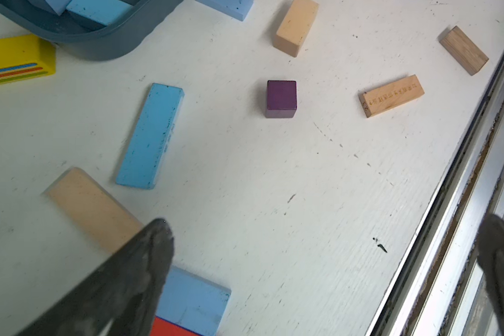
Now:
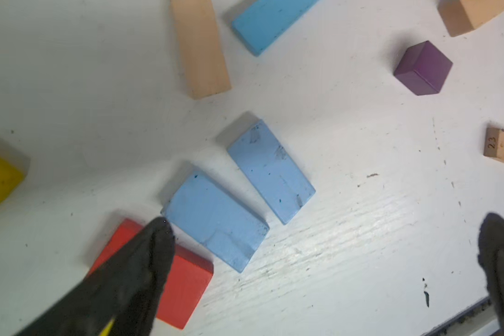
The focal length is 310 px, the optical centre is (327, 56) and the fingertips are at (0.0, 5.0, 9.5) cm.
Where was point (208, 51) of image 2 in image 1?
[110, 218]
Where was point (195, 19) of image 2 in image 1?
[87, 202]
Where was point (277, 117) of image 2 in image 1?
[193, 218]
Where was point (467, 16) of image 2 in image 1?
[288, 40]
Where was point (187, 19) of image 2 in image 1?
[81, 208]
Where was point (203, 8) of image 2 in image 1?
[88, 190]
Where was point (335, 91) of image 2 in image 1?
[228, 164]
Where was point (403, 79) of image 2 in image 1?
[274, 115]
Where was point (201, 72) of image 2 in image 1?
[113, 236]
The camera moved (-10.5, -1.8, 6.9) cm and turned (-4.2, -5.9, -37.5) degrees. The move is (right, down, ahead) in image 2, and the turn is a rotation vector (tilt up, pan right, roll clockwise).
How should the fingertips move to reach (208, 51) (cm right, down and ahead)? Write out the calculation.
Match in image 1: (110, 218)
Lens distortion: small
Without the rotation = (110, 218) rotated by (4.2, 5.9, 37.5) degrees = (115, 42)
Shift in x = 115 - 208 = -93 px
Pixels from centre = 115 - 327 = -212 px
Depth = (focal length · move right - pixels from centre · move ahead) / shift = (310 · (-10.5) - (-212) · 6.9) / (-93) = (-3255 - (-1462.8)) / (-93) = -1792.2 / (-93) = 19.3 cm
Right of the camera = (x - centre x) · depth / focal length = (208 - 327) · 19.3 / 310 = -7.4 cm
Down from the camera = (y - centre y) · depth / focal length = (51 - 56) · 19.3 / 310 = -0.3 cm
Offset = (right, down, depth) - fingertips = (-7.4, -0.3, 19.3) - (0.0, 5.0, 9.5) = (-7.4, -5.3, 9.8) cm
Is that point where the fingertips would close? no
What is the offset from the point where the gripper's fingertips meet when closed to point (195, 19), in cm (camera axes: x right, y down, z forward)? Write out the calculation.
Match in image 1: (87, 202)
Lens distortion: small
Without the rotation = (87, 202) rotated by (4.2, 5.9, 37.5) degrees = (107, 18)
Shift in x = 107 - 195 = -88 px
Pixels from centre = 107 - 327 = -220 px
Depth = (focal length · move right - pixels from centre · move ahead) / shift = (310 · (-10.5) - (-220) · 6.9) / (-88) = (-3255 - (-1518)) / (-88) = -1737 / (-88) = 19.7 cm
Right of the camera ≈ -8.4 cm
Down from the camera ≈ -2.2 cm
Offset = (right, down, depth) - fingertips = (-8.4, -2.2, 19.7) - (0.0, 5.0, 9.5) = (-8.4, -7.2, 10.2) cm
Is that point where the fingertips would close? no
